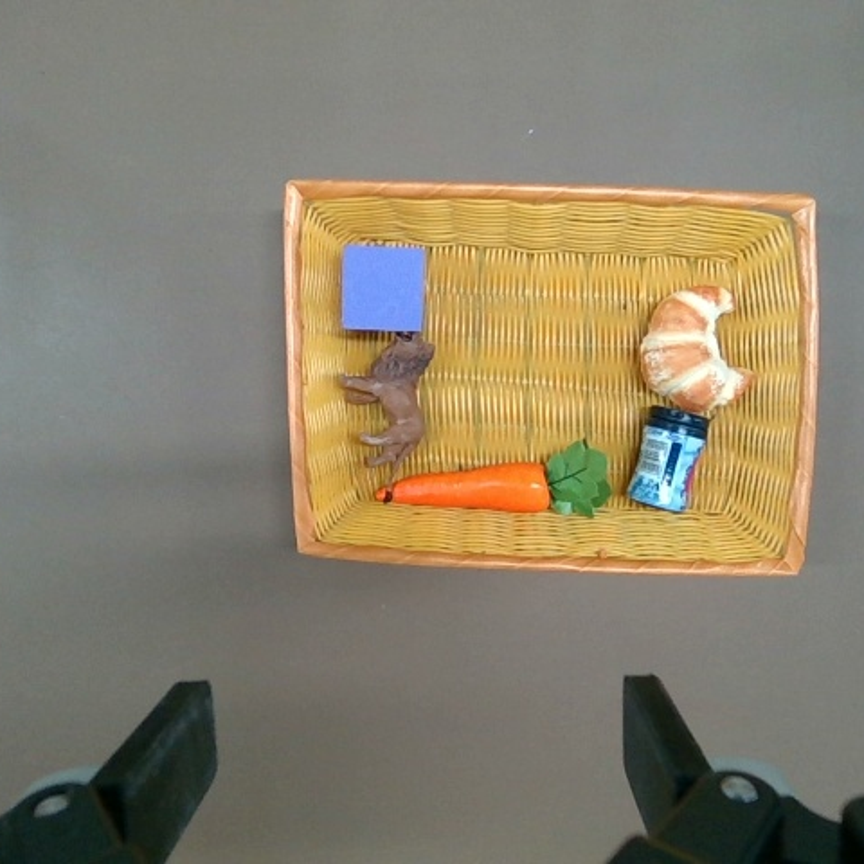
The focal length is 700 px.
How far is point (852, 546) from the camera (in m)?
0.588
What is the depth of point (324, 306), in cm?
54.1
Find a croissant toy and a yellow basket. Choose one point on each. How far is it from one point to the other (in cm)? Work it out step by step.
Croissant toy: at (684, 368), depth ≈ 53.2 cm
Yellow basket: at (548, 278), depth ≈ 57.3 cm
Offset in the image plane ≈ 12.7 cm
Depth offset = 57.3 − 53.2 = 4.1 cm
Distance = √(offset in the image plane² + depth offset²) = √(12.7² + 4.1²) = 13.3 cm
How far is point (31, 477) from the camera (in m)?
0.597
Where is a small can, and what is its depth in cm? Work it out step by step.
Position in the image: (672, 432)
Opposite edges: (655, 507), (681, 411)
Apparent span = √((681 − 655)² + (507 − 411)²) = 99 px
Real span ≈ 7.7 cm
Distance from the camera = focal length × real span / apparent span = 700 × 7.7 / 99 = 54.4 cm
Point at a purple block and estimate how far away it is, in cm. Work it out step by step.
Position in the image: (384, 278)
Opposite edges: (381, 329), (385, 246)
Apparent span = √((385 − 381)² + (329 − 246)²) = 83 px
Real span ≈ 6.0 cm
Distance from the camera = focal length × real span / apparent span = 700 × 6.0 / 83 = 50.6 cm
